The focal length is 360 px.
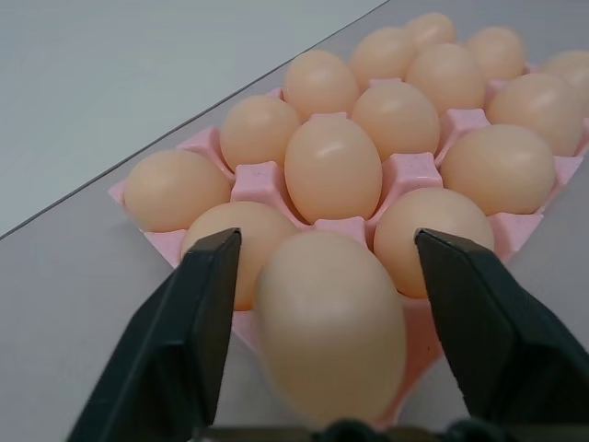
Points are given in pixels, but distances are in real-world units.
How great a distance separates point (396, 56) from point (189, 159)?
126mm

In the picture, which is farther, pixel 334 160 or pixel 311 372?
pixel 334 160

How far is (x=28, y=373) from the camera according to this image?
0.416ft

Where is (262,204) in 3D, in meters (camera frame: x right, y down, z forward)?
(-0.011, -0.006, 0.126)

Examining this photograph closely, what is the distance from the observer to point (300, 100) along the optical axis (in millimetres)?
175

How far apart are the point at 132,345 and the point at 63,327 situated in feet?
0.32

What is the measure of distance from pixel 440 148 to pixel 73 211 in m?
0.18

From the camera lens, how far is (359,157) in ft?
0.44

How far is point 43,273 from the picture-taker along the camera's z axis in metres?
0.15

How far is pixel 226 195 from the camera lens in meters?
0.14

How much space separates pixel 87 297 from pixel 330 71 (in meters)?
0.15

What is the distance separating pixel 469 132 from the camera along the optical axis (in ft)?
0.51

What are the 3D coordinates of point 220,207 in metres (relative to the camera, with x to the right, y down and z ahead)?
(-0.024, -0.005, 0.118)

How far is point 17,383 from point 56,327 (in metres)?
0.02

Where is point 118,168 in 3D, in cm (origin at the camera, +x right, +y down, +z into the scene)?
(-9.8, -3.0, 19.9)

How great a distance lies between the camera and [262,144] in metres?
0.15

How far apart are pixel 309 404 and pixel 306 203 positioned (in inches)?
2.73

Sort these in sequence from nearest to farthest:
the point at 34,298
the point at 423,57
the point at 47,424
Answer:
the point at 47,424
the point at 34,298
the point at 423,57

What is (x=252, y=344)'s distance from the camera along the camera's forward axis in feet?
0.33

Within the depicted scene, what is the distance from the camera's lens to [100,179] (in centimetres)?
19.5

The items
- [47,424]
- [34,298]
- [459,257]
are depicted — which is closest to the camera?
[459,257]

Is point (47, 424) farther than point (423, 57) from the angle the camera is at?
No
